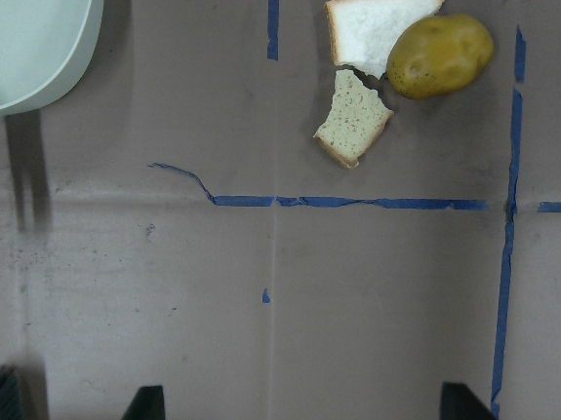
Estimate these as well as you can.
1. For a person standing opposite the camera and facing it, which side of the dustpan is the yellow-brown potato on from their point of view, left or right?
left
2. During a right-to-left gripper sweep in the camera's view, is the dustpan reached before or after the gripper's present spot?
after
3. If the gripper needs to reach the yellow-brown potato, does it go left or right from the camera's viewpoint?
right
